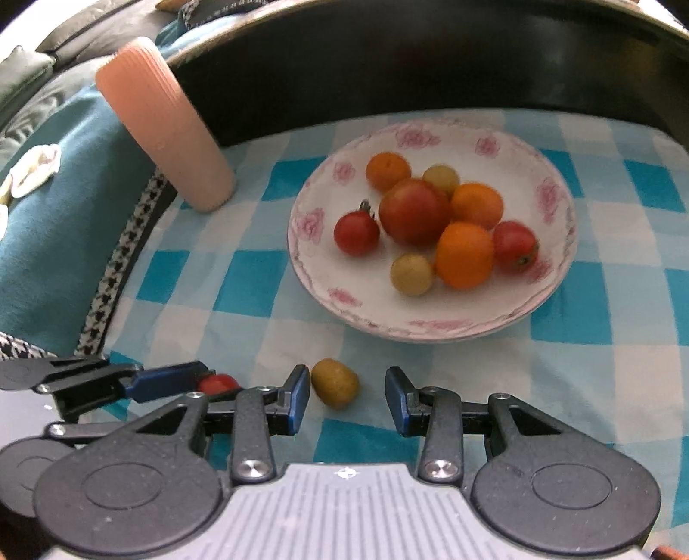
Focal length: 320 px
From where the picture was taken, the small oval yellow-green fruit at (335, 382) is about 13.9 cm away.
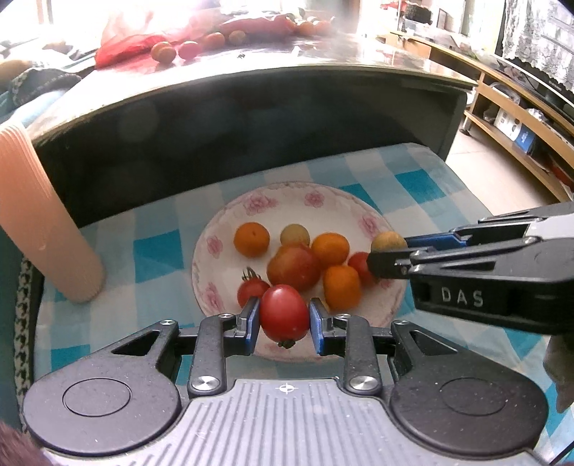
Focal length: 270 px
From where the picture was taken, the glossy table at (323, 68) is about 23.3 cm away.
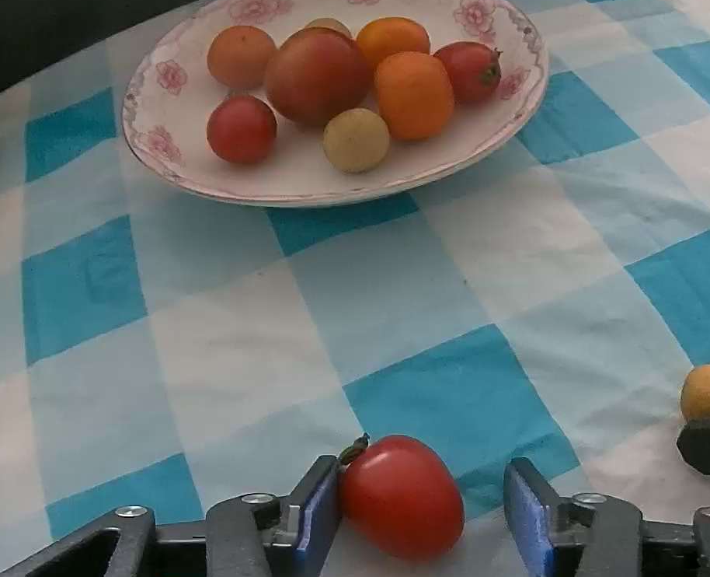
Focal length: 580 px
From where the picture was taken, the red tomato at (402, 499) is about 13.3 cm away.
